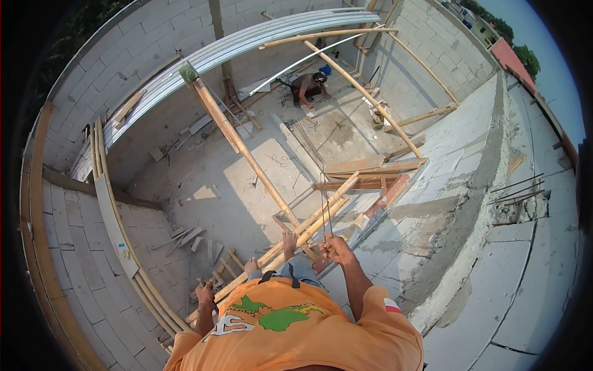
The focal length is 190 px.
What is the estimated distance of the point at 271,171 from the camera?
3.370m

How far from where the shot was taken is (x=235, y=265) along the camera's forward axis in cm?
278.8

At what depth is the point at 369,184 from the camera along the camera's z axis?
1.615 m

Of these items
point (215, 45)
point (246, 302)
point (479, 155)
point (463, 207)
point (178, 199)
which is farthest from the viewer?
point (178, 199)

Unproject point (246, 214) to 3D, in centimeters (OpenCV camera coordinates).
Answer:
(-91.1, 45.8, 292.7)

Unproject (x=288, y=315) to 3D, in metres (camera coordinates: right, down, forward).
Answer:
(-0.024, 0.218, 0.264)

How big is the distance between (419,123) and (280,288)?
4368 mm

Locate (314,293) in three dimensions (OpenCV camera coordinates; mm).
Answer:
(32, 292, 453)

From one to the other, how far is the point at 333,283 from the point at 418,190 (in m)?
0.788

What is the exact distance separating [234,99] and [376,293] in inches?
148.64

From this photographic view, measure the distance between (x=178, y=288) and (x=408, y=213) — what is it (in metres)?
2.639

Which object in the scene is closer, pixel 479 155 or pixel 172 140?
pixel 479 155

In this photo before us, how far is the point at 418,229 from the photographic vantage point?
71.6 centimetres

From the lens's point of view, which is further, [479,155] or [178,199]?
[178,199]

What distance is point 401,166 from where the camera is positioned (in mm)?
1686

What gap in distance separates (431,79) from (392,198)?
3090 mm

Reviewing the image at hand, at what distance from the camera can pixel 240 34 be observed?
1.782 metres

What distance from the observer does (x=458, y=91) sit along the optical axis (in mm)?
2277

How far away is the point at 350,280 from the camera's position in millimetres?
477

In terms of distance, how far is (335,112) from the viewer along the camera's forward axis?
3.633 metres

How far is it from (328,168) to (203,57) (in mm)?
2663

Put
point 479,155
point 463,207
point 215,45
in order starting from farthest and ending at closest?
point 215,45
point 479,155
point 463,207

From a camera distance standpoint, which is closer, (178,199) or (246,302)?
(246,302)
